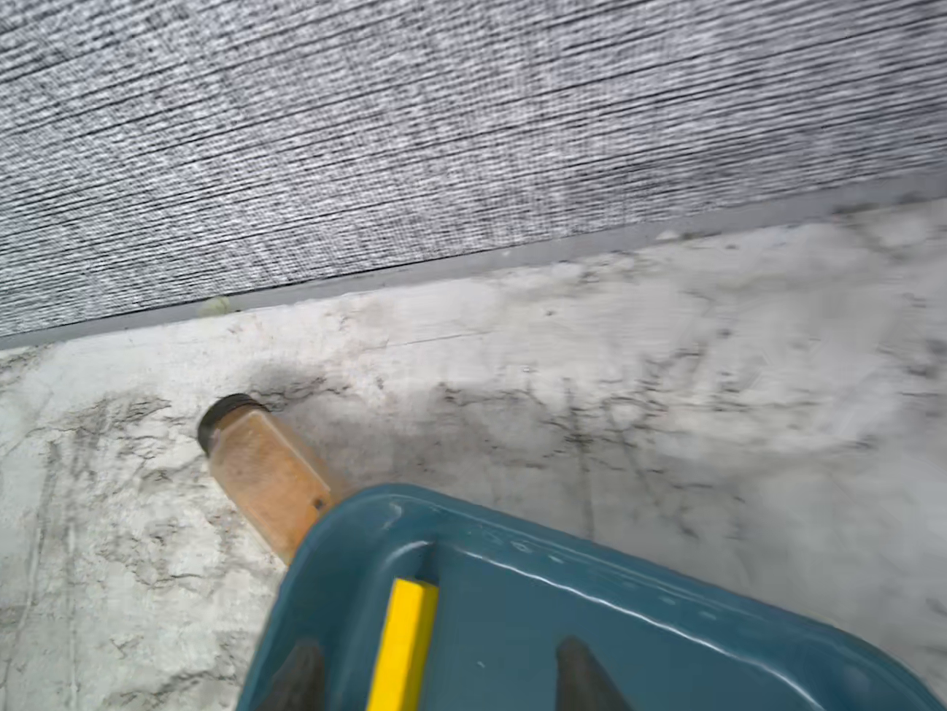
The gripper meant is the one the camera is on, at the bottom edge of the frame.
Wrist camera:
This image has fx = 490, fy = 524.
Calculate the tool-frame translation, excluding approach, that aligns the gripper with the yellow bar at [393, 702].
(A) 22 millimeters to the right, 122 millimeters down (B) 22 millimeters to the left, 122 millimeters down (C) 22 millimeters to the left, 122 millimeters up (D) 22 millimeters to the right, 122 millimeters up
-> (B) 22 millimeters to the left, 122 millimeters down
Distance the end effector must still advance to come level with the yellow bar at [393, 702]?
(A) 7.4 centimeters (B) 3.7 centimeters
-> (A) 7.4 centimeters
